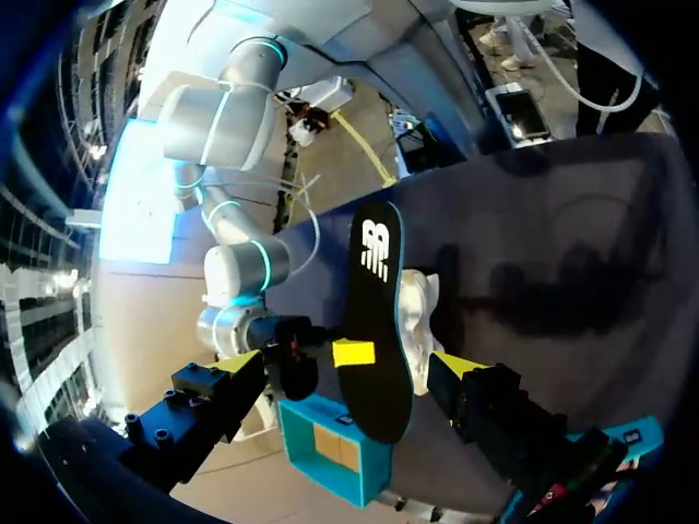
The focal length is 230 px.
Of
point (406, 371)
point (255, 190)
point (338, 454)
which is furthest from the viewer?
point (255, 190)

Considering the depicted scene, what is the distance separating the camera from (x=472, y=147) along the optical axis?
0.786m

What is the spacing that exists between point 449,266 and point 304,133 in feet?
7.540

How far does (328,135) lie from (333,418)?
231.3cm

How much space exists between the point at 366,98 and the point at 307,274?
6.148ft

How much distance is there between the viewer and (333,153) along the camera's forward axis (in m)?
1.963

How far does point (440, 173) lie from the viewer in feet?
1.629

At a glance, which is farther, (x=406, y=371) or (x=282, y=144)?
(x=282, y=144)

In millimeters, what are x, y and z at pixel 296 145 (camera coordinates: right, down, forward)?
(-605, -1447, 2428)

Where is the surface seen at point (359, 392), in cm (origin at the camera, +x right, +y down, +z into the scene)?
(1.3, 13.4, 22.2)

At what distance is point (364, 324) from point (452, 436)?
469 millimetres

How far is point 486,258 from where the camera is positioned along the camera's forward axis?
41.7 cm

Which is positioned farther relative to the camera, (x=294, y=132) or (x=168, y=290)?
(x=294, y=132)

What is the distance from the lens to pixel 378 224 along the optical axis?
0.217 meters

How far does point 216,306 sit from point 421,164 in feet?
3.452

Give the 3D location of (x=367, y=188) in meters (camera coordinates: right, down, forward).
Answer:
(0.149, -0.590, 1.648)

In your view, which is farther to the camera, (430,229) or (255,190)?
(255,190)

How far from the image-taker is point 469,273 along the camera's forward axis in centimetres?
44.3

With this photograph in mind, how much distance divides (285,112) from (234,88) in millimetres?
2935

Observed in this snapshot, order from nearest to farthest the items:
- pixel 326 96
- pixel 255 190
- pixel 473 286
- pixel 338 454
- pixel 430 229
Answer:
pixel 473 286 < pixel 430 229 < pixel 338 454 < pixel 326 96 < pixel 255 190

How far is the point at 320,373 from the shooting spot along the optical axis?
0.740 meters

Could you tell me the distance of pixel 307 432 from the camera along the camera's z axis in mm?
722

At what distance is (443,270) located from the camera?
484 millimetres
